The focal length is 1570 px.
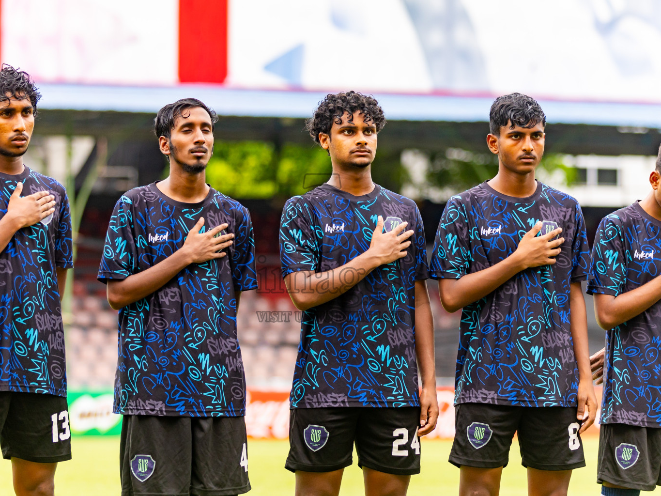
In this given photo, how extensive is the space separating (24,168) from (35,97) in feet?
1.13

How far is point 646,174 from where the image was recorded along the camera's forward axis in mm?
62217

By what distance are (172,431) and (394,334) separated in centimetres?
110

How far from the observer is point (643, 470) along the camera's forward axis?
23.3 feet

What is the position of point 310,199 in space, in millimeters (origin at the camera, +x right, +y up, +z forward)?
(-94, 224, 7305)

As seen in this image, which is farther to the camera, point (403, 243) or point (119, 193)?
point (119, 193)

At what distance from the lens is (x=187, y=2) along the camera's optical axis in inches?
795

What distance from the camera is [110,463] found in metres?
14.8

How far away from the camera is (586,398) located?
23.1ft

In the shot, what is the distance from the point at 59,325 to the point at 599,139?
1827 centimetres

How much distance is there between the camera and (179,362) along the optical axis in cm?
683

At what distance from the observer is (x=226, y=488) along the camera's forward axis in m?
6.84

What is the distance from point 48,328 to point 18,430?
18.8 inches

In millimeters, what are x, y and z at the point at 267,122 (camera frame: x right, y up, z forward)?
(-882, 1754, 22063)

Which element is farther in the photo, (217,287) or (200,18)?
(200,18)

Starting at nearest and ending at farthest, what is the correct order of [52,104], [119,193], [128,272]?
[128,272]
[52,104]
[119,193]

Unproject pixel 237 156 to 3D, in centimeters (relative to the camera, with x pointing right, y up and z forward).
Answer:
(-305, 301, 5163)

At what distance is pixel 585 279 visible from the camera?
7.31 meters

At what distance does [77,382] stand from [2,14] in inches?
196

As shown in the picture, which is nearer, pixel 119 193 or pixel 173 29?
pixel 173 29

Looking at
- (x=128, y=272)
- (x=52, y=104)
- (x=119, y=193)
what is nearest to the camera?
(x=128, y=272)

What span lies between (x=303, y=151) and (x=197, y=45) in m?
28.6

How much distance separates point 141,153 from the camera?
139 ft
